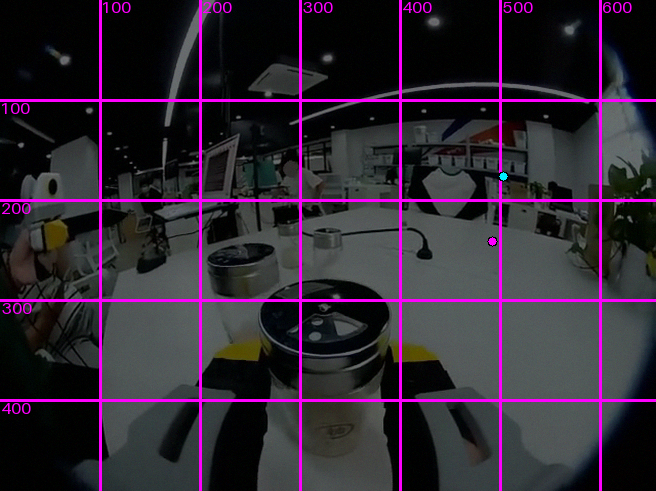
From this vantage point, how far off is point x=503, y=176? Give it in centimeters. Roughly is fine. 313cm
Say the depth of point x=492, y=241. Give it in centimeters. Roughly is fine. 52cm
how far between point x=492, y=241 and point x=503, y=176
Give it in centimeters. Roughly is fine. 429cm
